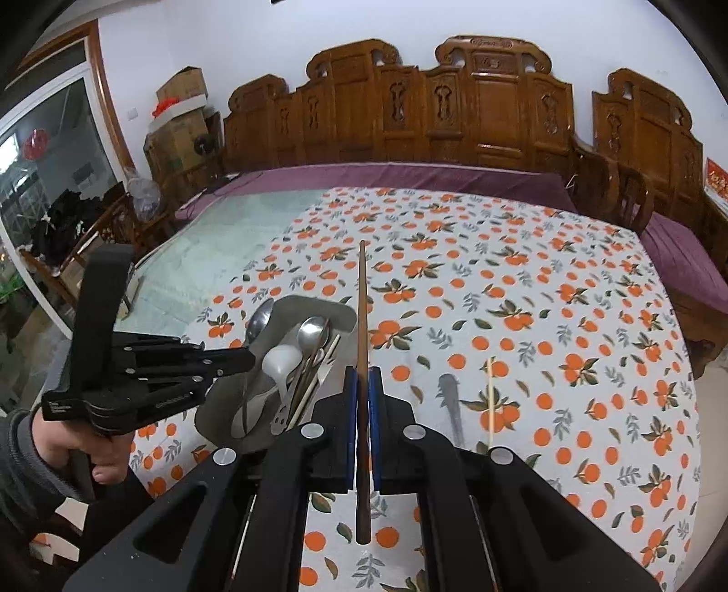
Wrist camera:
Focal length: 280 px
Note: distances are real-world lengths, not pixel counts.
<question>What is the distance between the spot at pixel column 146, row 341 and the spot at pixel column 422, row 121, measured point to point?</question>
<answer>52.3 in</answer>
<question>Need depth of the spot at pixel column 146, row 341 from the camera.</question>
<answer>7.2 in</answer>
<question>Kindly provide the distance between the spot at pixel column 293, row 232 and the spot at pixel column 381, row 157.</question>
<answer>35.3 in</answer>
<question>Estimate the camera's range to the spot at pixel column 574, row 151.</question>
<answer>29.0 in</answer>
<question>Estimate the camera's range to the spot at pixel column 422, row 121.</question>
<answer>41.9 in</answer>
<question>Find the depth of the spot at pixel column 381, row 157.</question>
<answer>49.0 in</answer>
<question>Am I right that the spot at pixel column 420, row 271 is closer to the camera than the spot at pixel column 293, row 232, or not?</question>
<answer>Yes</answer>
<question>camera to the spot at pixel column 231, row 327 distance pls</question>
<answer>16.4 in</answer>
